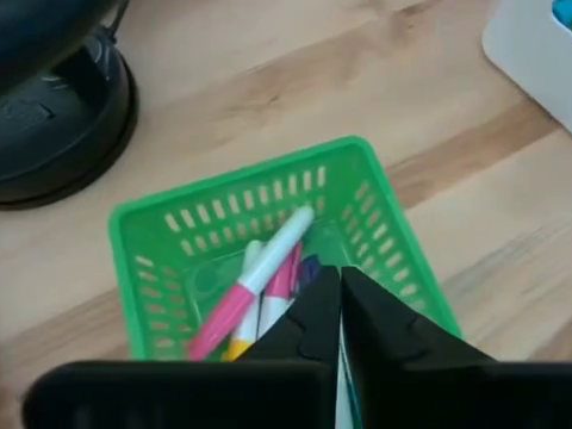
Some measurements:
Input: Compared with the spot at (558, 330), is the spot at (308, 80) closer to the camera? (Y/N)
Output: N
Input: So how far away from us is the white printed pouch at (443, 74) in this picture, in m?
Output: not in the image
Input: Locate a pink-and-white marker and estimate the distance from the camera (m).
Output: (252, 287), 0.179 m
